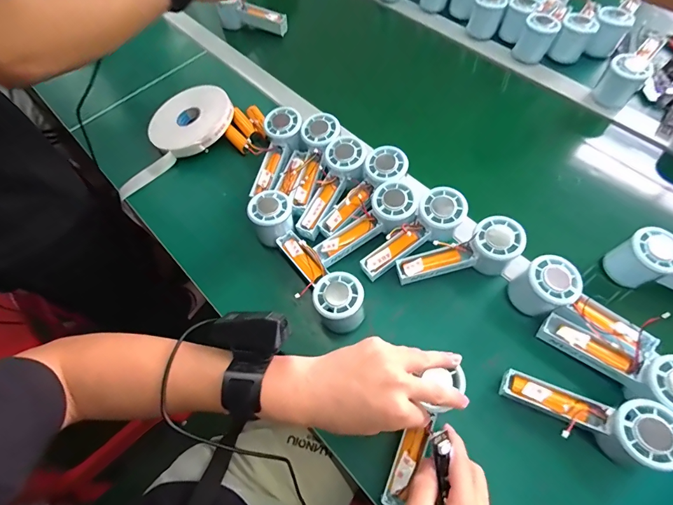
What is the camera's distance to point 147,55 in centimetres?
78.0

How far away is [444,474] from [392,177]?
0.337 meters

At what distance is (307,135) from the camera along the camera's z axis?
525 mm

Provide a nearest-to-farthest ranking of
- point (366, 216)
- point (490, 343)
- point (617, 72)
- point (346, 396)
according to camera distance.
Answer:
point (346, 396) < point (490, 343) < point (366, 216) < point (617, 72)

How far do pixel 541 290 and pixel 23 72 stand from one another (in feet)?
1.907

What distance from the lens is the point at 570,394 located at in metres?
0.366

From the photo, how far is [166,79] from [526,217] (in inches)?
37.62

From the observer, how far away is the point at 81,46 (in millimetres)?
390

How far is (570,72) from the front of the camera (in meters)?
0.654

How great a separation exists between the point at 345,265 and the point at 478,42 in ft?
1.767

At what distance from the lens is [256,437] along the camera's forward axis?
45.6 cm

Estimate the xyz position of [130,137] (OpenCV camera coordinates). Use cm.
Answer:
(-46.5, -26.0, 81.2)

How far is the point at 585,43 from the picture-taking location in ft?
2.020

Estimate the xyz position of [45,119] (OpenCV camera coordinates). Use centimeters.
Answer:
(-90.7, -41.3, 112.4)

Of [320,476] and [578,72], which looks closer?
[320,476]

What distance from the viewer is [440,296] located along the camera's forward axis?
1.504 feet

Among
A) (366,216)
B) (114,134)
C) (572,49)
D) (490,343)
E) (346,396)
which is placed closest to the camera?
(346,396)

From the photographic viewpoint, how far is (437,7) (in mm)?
735

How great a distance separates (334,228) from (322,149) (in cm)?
12.4

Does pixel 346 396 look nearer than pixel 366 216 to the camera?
Yes

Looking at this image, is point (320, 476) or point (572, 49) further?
point (572, 49)

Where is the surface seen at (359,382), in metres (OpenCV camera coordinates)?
(0.019, 0.109, 0.301)

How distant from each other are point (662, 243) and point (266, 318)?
0.452 metres
